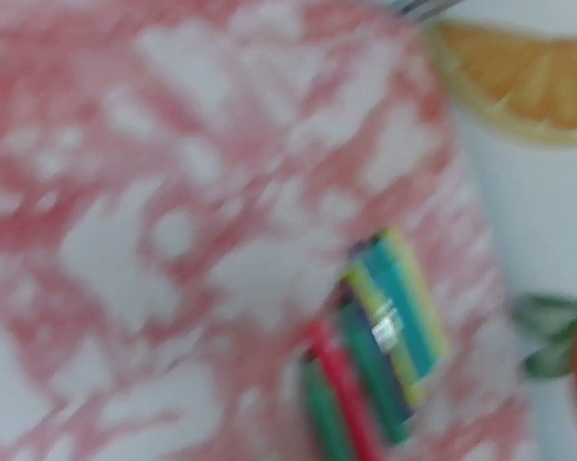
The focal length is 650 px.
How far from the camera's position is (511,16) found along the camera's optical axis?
721 mm

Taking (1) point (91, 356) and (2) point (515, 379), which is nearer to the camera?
(1) point (91, 356)

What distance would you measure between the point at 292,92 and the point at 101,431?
30.0 centimetres

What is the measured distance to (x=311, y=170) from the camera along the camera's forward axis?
47.7 centimetres

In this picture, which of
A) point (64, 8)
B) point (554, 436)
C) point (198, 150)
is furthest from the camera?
point (554, 436)

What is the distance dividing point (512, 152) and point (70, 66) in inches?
22.12

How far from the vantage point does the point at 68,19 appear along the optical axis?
0.342 m

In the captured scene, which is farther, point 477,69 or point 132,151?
point 477,69

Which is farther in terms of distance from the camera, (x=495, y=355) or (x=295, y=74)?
(x=495, y=355)

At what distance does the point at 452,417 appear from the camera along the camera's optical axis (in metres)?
0.548

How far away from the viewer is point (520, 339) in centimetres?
74.9

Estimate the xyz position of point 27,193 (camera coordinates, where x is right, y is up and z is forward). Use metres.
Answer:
(-0.122, 0.018, 0.291)

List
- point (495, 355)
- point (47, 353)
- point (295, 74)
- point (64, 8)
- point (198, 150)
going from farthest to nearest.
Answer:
point (495, 355), point (295, 74), point (198, 150), point (64, 8), point (47, 353)

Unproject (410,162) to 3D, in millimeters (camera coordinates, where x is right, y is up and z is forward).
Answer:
(118, 65, 615)

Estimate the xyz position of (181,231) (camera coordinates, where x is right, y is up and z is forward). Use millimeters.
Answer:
(-59, -1, 360)

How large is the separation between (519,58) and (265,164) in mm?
445

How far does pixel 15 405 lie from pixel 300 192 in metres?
0.257

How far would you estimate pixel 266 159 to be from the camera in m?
0.439

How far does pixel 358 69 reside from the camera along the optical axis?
59.3cm

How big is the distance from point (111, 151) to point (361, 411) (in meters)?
0.231

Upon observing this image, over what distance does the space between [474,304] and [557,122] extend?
0.243 m

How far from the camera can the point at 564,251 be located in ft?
2.333

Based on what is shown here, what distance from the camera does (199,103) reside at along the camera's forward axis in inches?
15.96
